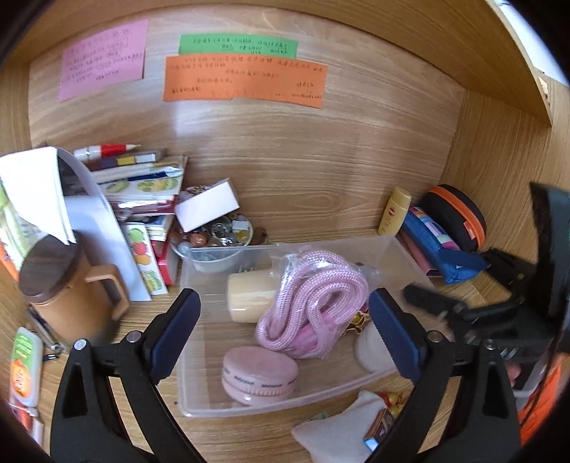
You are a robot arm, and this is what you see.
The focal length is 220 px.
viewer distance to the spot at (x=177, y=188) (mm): 188
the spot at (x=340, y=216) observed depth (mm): 386
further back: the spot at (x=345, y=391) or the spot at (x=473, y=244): spot at (x=473, y=244)
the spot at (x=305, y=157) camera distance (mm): 307
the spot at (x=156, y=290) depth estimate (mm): 234
